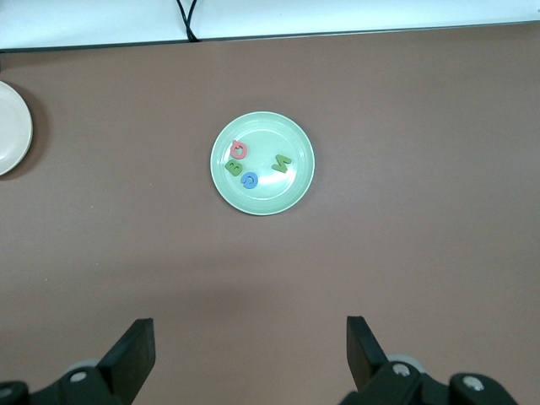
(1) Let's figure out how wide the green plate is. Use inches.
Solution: I'd estimate 7.8 inches.
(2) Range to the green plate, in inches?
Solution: Its depth is about 25.3 inches.
